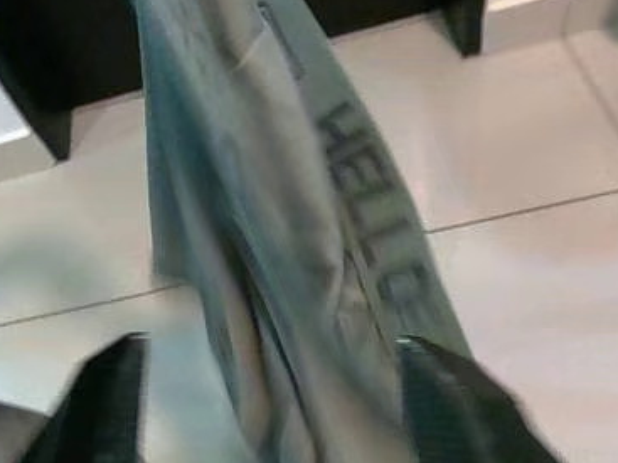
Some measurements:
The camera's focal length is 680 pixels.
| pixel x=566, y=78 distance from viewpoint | 46.1 inches |
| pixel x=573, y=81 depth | 45.8 inches |
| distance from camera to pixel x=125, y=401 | 3.6 inches |
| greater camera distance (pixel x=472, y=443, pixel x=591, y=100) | Pixel x=591, y=100 |
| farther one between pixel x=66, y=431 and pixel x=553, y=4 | Pixel x=553, y=4 |
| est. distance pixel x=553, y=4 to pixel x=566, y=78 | 4.7 inches |
